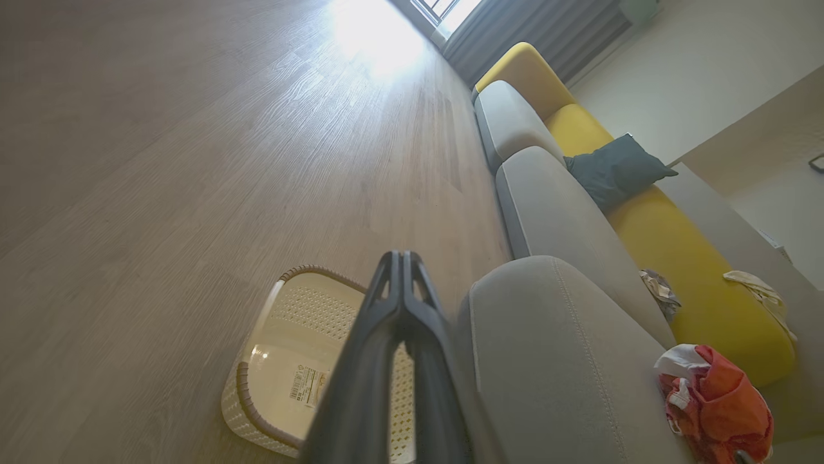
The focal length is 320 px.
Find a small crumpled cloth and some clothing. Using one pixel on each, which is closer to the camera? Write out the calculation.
Small crumpled cloth: pixel (658, 289), depth ≈ 114.1 cm
Clothing: pixel (718, 406), depth ≈ 45.8 cm
Compare the depths: 45.8 < 114.1
Closer to the camera: clothing
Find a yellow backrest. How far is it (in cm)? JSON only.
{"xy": [676, 258], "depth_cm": 130.8}
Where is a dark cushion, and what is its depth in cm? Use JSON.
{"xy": [615, 171], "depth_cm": 164.4}
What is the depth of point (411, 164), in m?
1.235
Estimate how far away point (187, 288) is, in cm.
46.7
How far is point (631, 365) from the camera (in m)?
0.538
